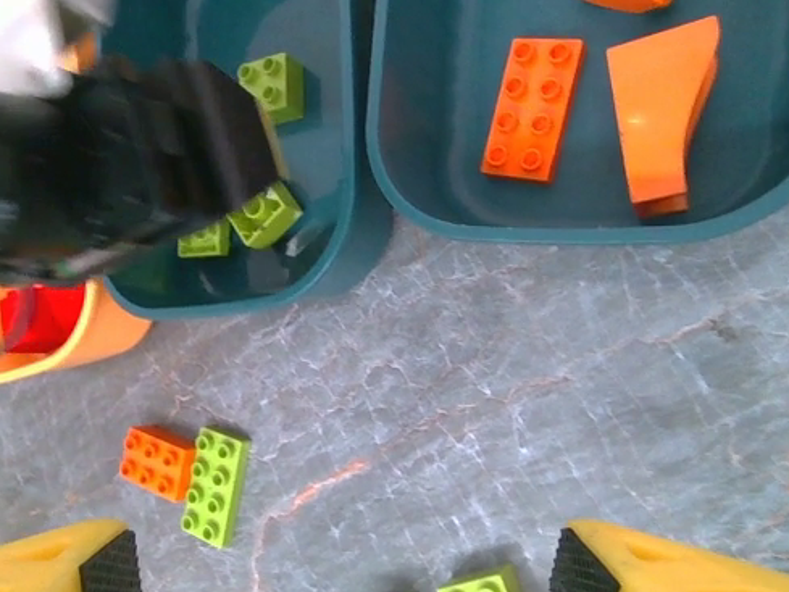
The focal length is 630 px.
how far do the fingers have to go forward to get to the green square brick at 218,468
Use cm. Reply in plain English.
For the fingertips to be even with the green square brick at 218,468, the arm must advance 22 centimeters.
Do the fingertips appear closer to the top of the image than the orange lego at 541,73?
No.
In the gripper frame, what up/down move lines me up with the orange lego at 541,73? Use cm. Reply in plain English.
The gripper's vertical error to the orange lego at 541,73, expressed in its own frame, is 5 centimeters up.
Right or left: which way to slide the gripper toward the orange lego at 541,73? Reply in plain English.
In this image, the orange lego at 541,73 sits on the gripper's right.
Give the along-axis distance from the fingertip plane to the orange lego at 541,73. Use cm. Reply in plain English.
Ignoring sideways offset, the orange lego at 541,73 is ahead of the fingertips along the gripper's pointing direction by 23 centimeters.
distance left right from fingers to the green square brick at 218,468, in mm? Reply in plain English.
Seen from the wrist camera, the green square brick at 218,468 is offset from the fingertips by 71 millimeters left.
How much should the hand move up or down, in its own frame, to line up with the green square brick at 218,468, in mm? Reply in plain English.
For the arm to point straight at the green square brick at 218,468, its up/down shift in gripper coordinates is 167 millimeters down.
